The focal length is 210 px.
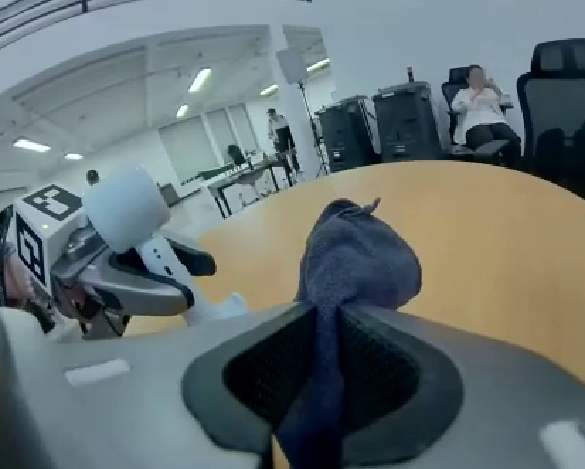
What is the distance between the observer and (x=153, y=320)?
0.391 metres

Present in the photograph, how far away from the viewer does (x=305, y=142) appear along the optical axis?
255.3 cm

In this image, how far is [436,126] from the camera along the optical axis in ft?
5.381

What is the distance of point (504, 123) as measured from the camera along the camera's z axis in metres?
1.048

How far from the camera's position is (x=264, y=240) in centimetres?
52.4

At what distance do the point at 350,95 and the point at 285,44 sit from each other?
43.52 inches

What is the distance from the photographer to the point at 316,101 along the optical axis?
454.9 centimetres

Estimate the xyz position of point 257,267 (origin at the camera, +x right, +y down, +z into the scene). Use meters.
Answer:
(-0.071, 0.066, 0.436)

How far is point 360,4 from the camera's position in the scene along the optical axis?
1560 mm

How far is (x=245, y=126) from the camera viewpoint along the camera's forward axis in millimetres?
5066

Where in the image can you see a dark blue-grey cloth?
(356, 261)

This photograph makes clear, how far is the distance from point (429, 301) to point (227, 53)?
411.4 centimetres

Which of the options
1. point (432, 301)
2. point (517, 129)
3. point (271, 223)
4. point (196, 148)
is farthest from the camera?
point (196, 148)

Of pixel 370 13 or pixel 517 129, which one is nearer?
pixel 517 129

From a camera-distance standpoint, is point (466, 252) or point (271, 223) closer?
point (466, 252)

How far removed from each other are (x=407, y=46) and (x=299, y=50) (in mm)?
1198

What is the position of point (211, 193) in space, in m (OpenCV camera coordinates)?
(-0.948, -0.456, 2.434)

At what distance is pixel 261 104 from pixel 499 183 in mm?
5630
